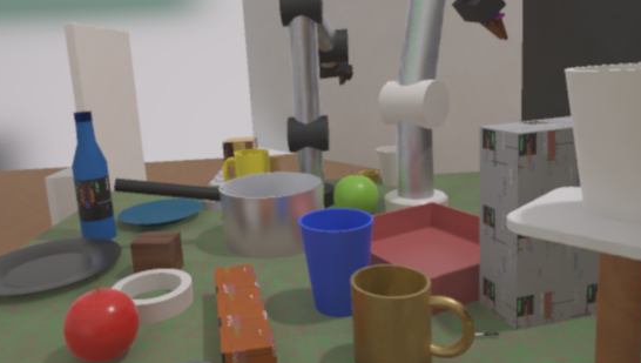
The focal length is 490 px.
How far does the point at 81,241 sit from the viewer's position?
0.81 m

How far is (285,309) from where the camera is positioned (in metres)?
0.59

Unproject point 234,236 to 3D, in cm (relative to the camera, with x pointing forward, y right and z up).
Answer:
(75.5, -13.6, -8.5)

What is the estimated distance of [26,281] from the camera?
0.68 meters

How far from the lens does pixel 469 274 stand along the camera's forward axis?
58.6 centimetres

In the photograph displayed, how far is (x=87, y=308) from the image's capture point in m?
0.47

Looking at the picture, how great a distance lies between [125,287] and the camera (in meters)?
0.61

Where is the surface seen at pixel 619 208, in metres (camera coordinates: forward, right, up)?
(0.296, 0.165, -0.014)

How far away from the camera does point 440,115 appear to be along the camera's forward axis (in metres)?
0.86

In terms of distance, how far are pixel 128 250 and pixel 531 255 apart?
59.4 cm

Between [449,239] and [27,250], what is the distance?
0.68 meters

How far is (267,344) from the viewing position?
450mm

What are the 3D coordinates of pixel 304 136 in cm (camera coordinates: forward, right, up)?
(94.6, -3.4, 8.7)

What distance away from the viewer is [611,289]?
31.5 centimetres
